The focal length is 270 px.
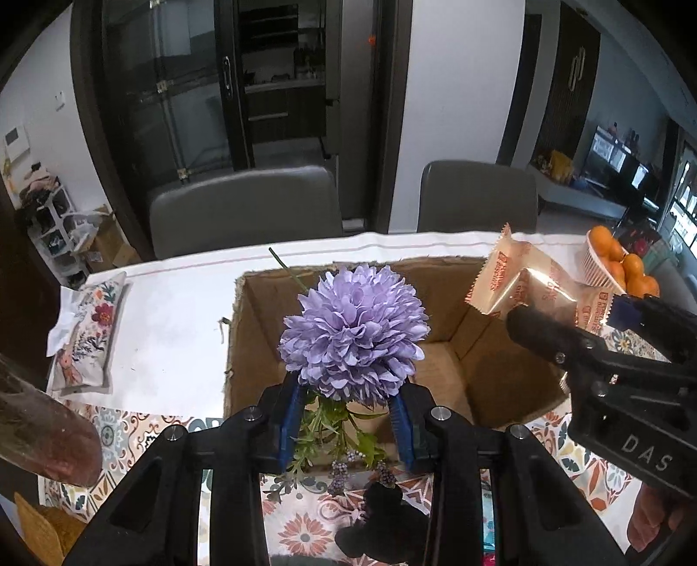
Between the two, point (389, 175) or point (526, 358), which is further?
point (389, 175)

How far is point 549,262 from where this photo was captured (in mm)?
105

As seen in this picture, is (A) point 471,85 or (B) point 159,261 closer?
(B) point 159,261

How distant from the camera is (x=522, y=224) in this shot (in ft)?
1.824

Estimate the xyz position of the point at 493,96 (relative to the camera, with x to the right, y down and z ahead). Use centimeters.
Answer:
(71.9, -96.7, 87.4)

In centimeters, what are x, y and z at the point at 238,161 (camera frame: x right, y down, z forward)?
(-52.2, -65.8, 111.8)

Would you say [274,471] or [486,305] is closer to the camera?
[274,471]

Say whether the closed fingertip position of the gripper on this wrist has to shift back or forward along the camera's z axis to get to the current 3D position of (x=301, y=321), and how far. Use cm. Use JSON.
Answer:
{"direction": "back", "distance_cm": 3.8}

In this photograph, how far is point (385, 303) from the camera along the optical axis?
97 mm

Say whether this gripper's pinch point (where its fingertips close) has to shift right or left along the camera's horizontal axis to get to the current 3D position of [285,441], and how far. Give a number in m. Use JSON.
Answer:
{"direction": "left", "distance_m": 0.018}

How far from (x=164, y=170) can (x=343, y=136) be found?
0.977m

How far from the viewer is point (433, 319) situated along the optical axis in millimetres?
279

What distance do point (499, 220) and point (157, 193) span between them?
5.239 ft

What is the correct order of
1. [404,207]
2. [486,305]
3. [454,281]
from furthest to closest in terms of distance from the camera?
[404,207] → [454,281] → [486,305]

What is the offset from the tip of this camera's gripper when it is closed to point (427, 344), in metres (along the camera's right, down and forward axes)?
(0.102, 0.026, 0.188)

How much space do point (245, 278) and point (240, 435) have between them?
0.150 meters

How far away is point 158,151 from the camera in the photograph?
0.970m

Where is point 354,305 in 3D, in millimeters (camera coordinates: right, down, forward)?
(3, 3, 96)

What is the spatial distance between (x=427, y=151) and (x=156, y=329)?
4.237ft

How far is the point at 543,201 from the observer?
187.5 cm

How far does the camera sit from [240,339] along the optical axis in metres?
0.174

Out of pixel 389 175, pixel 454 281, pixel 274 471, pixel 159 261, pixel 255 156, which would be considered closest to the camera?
pixel 274 471

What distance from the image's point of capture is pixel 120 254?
1.116 meters

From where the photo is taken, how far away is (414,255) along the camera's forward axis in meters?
0.440

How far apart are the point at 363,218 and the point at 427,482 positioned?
161.7cm

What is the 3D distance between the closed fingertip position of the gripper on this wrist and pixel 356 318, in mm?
46

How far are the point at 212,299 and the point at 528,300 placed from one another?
393 mm
